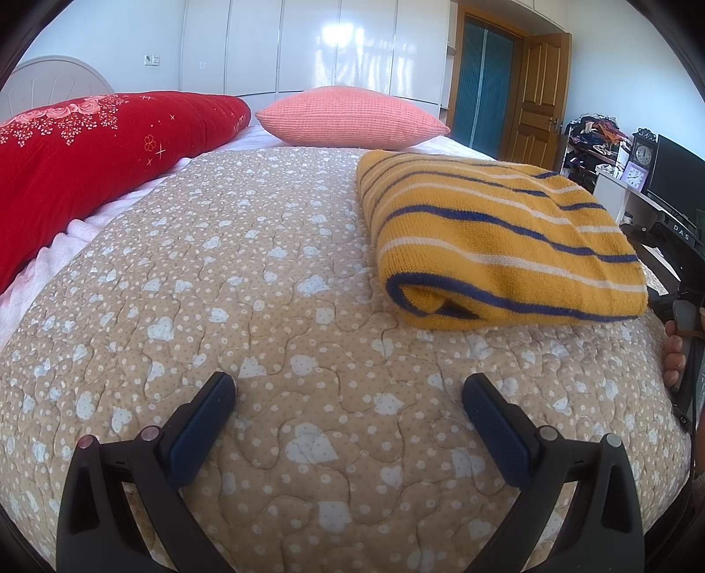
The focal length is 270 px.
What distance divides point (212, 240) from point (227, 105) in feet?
2.325

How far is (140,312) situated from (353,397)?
0.416ft

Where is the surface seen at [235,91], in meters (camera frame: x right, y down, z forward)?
(-0.763, -1.349, 1.316)

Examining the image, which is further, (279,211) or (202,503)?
(279,211)

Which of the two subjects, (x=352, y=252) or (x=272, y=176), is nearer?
(x=352, y=252)

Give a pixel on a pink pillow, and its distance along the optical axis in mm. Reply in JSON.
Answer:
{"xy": [348, 117], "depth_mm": 441}

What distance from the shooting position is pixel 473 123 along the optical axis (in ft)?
7.420

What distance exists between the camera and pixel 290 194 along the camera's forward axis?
264mm

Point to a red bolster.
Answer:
(97,146)

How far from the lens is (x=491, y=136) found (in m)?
2.338

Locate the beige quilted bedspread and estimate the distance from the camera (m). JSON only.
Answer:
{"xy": [265, 273], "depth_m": 0.159}

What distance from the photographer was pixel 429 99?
1572 mm

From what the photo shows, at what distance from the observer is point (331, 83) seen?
56.02 inches

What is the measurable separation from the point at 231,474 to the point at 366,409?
0.057 m

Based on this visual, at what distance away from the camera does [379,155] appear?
0.763 feet

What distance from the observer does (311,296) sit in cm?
14.5

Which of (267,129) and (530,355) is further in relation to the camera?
(267,129)

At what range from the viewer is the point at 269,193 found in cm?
26.6

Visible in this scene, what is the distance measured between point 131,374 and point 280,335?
78 millimetres

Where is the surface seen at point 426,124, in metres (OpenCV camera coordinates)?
(0.158, -0.344, 0.458)

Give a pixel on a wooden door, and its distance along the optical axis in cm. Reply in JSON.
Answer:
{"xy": [542, 102], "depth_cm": 153.6}
